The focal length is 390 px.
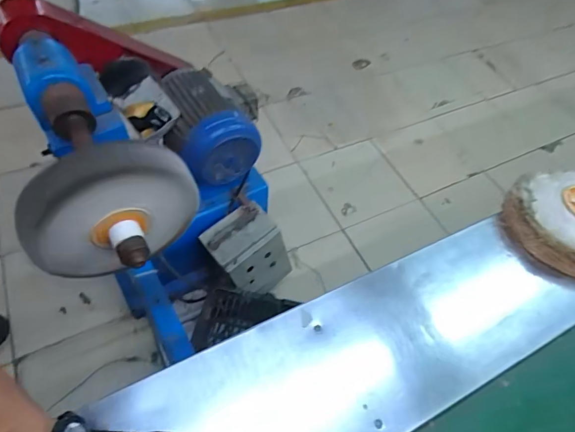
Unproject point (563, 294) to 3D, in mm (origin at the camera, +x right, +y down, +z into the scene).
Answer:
(482, 137, 677)

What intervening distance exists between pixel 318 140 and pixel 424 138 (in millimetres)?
519

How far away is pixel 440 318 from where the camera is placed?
638 millimetres

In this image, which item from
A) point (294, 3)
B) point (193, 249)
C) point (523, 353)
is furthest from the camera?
point (294, 3)

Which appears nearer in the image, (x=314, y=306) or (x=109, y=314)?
(x=314, y=306)

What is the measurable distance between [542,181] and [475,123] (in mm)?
1357

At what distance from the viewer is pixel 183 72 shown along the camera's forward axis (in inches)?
41.95

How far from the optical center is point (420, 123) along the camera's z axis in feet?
6.326

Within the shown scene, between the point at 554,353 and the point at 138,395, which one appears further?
the point at 554,353

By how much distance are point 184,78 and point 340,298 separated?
0.734m

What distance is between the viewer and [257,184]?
130.9 centimetres

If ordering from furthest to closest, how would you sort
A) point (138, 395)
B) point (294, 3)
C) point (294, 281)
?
point (294, 3) → point (294, 281) → point (138, 395)

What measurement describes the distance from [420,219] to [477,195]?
304 millimetres

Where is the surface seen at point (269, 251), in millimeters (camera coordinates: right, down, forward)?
(-54, 108, 1193)

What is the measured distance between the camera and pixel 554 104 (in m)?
1.910

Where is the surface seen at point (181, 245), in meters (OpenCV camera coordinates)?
(-0.337, 0.095, 1.265)

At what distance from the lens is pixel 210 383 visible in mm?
579

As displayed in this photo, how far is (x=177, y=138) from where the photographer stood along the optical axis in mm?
966

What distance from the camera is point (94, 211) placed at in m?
0.567

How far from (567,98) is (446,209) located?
36.52 inches

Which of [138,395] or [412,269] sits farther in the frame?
[412,269]

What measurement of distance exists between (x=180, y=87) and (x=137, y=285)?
51.7cm

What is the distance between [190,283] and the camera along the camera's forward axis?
1408 mm
